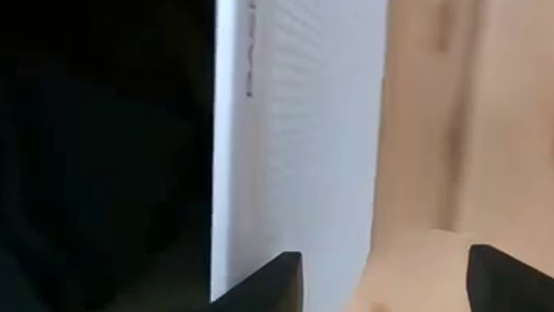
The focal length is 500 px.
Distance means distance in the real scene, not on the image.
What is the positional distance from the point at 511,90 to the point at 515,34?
0.030 m

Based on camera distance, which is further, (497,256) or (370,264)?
(370,264)

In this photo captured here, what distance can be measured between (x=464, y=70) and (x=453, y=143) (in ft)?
0.135

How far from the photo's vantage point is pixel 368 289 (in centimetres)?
30.2

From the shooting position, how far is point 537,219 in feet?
0.862

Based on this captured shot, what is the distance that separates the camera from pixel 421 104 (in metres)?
0.283

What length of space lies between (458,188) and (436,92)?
0.057 meters

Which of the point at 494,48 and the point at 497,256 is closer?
the point at 497,256

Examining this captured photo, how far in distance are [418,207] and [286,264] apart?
0.694 feet

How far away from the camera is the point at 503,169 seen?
26.8 cm

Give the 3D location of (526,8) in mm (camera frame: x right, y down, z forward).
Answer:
(134, -80, 259)

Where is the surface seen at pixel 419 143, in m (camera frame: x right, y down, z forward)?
(0.083, -0.007, 0.285)

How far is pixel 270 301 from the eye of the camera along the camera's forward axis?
0.248 ft

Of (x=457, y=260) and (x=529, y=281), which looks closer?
(x=529, y=281)

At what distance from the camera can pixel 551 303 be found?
7.1 centimetres

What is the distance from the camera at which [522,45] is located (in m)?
0.261

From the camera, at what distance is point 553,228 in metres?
0.260

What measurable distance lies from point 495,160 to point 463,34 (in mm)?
72

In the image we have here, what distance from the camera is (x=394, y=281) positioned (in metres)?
0.295

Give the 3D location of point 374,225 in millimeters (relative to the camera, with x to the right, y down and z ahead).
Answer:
(59, 42, 297)

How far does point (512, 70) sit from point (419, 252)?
0.116 metres
